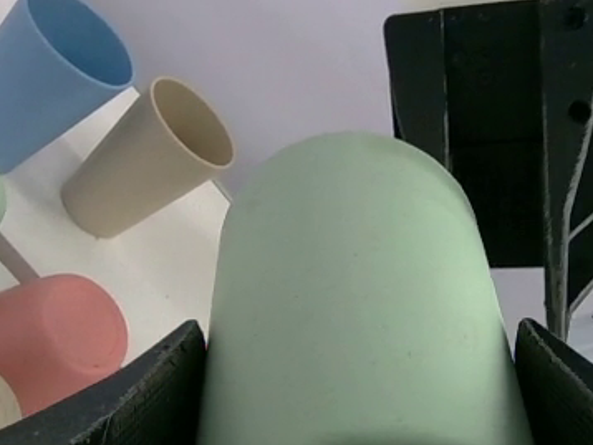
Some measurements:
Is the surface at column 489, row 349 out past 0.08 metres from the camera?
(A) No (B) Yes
(B) Yes
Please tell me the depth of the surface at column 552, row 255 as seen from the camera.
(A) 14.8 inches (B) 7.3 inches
(B) 7.3 inches
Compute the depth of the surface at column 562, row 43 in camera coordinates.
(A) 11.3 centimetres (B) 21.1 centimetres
(B) 21.1 centimetres
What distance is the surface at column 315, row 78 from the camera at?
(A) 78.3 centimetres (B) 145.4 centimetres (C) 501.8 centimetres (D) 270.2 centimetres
(A) 78.3 centimetres
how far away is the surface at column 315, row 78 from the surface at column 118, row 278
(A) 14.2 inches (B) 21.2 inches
(A) 14.2 inches
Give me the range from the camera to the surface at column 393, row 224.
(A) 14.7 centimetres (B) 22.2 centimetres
(A) 14.7 centimetres
